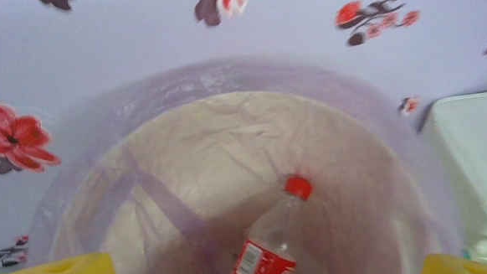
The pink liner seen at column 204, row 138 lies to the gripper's left.
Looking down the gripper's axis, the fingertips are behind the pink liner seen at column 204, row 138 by 0.225 metres.
